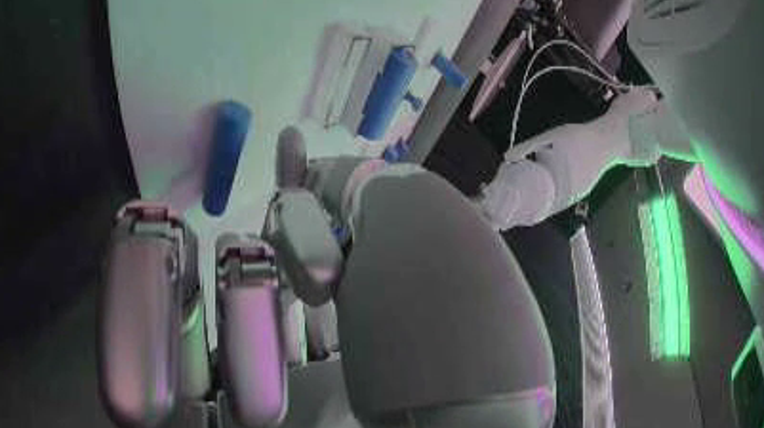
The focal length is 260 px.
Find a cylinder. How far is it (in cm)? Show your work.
Position in the image: (223, 156)
Opposite edges: (212, 216), (235, 102)
Span in the image = √((235 - 212)² + (216 - 102)²) = 116 px
Real span ≈ 5.3 cm
Distance from the camera = focal length · real span / span in the image = 260 · 5.3 / 116 = 11.9 cm
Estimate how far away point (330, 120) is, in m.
0.168
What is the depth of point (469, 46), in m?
0.367
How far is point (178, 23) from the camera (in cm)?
7.0
